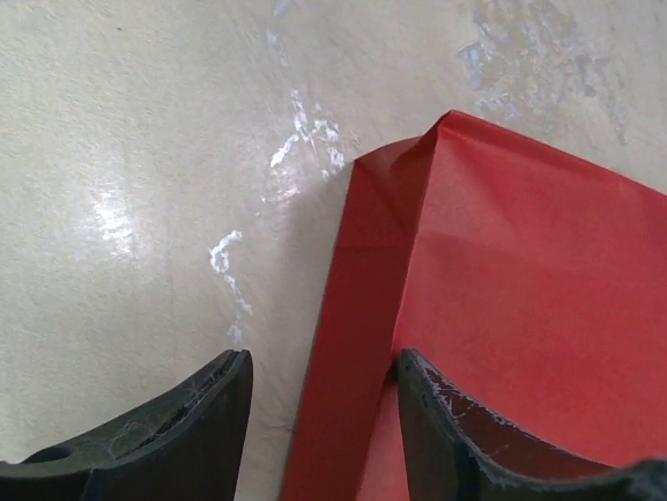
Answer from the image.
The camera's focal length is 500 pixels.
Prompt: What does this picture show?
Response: Two black gripper fingers reach toward a red, folded object that looks like a paper or fabric bag, lying on a worn, pale surface.

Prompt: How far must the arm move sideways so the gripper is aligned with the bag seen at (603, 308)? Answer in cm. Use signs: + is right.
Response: +10.4

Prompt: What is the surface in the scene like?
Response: It is a smooth, slightly shiny beige-grey surface with whitish scuffs and worn patches.

